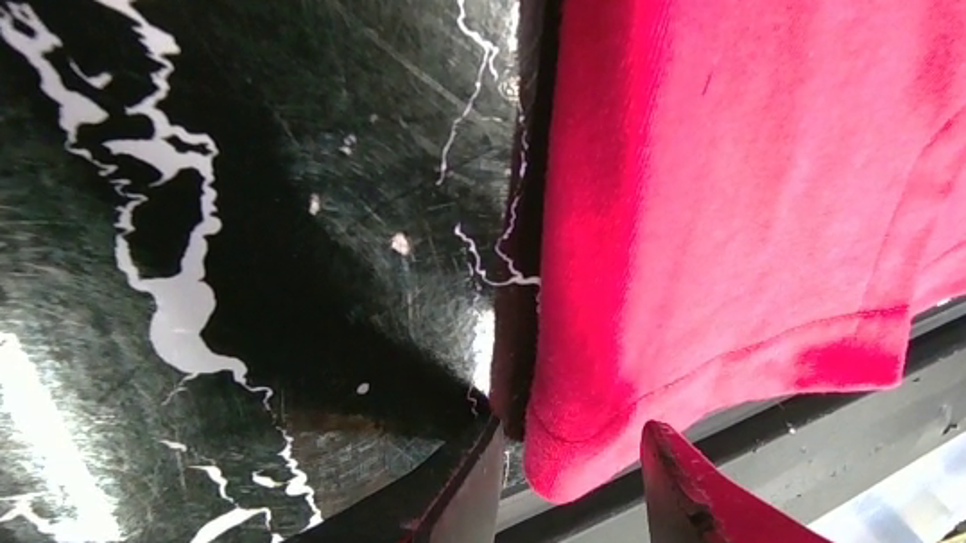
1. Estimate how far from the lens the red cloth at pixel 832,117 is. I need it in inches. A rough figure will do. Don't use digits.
Five inches.
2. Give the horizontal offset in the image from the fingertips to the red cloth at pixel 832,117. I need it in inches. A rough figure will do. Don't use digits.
Right two inches.
